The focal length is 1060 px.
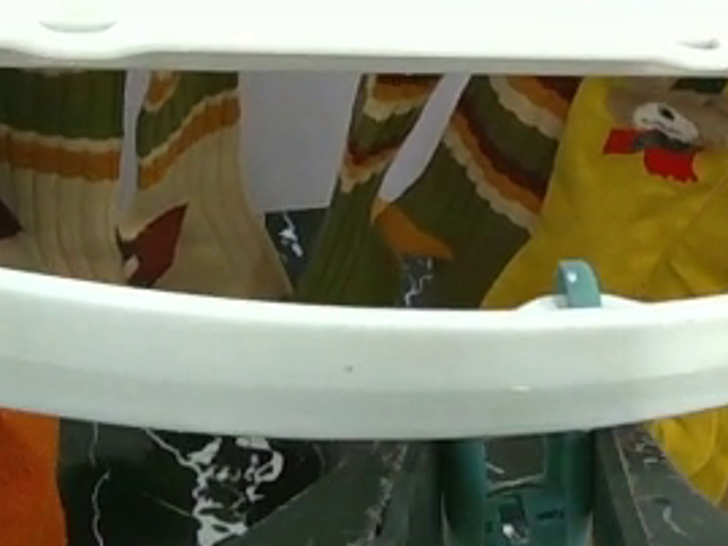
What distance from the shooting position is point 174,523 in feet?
2.008

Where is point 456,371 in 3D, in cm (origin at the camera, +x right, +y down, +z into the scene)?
(0.9, 1.0, 10.2)

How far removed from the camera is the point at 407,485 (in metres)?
0.107

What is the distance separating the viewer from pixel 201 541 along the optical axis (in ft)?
1.988

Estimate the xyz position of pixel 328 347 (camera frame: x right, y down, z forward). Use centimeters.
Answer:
(-0.3, 0.7, 9.8)

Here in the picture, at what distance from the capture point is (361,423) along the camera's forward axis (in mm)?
103

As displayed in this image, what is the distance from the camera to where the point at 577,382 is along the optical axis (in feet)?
0.348

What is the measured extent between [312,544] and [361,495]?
0.012 meters

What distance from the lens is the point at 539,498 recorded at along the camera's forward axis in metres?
0.132

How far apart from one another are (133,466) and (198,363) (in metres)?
0.556

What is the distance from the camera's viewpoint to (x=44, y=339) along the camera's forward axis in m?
0.097

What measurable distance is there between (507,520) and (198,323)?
5.7 centimetres

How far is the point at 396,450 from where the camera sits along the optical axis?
4.59 inches
